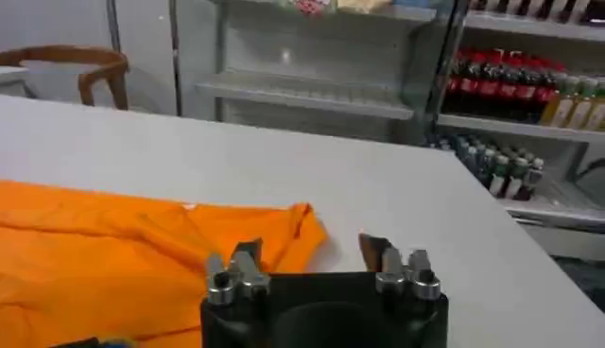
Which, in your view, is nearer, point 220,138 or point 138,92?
point 220,138

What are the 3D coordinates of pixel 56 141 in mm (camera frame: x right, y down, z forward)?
(-418, -65, 517)

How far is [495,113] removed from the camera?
1244 millimetres

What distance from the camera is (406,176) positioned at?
0.537 m

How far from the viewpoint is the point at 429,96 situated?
112.8cm

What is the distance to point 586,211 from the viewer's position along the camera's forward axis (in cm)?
134.8

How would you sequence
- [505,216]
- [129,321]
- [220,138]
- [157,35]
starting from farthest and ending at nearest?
1. [157,35]
2. [220,138]
3. [505,216]
4. [129,321]

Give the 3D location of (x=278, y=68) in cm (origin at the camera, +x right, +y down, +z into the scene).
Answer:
(-13.9, -55.8, 156.7)

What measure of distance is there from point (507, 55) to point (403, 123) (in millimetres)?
481

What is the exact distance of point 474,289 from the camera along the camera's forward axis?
12.16 inches

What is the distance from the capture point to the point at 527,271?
343 mm

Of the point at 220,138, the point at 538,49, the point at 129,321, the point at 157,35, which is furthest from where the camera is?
the point at 157,35

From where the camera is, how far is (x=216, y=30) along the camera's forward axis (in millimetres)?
1504

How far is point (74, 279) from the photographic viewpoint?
0.809 feet

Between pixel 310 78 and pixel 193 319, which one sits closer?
pixel 193 319

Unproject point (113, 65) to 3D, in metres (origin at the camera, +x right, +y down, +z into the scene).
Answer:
(-0.908, -0.539, 1.464)

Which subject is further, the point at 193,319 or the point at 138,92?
the point at 138,92

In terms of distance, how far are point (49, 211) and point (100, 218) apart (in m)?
0.061

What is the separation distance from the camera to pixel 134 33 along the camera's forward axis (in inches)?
69.56

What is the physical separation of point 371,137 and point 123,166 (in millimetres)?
1338

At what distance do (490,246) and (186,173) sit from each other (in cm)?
42.1

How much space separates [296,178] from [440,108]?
2.863 feet

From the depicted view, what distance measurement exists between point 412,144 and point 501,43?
661 mm
